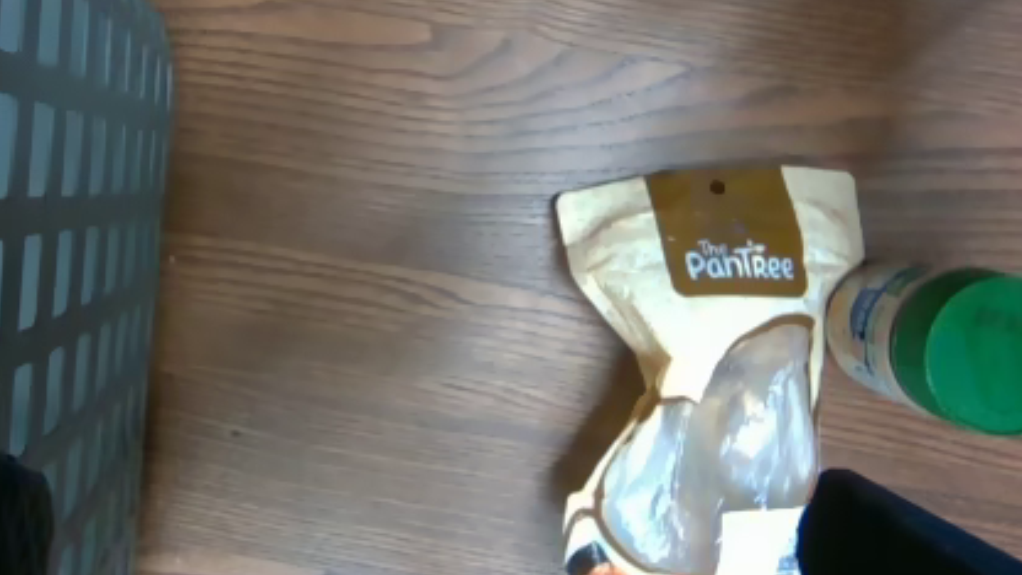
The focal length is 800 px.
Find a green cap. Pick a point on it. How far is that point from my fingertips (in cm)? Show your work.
Where the fingertips would meet: pixel (410, 503), depth: about 9.5 cm
Green cap: pixel (991, 337), depth: about 32.0 cm
Ahead = object depth - fingertip depth = 32.0 - 9.5 = 22.5 cm
Right of the fingertips: about 23.3 cm
Down from the fingertips: about 1.4 cm
Distance = sqrt(ahead^2 + right^2 + down^2) = sqrt(22.5^2 + 23.3^2 + 1.4^2) = 32.4 cm
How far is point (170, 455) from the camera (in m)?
0.411
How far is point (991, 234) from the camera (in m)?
0.403
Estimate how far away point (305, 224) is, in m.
0.407
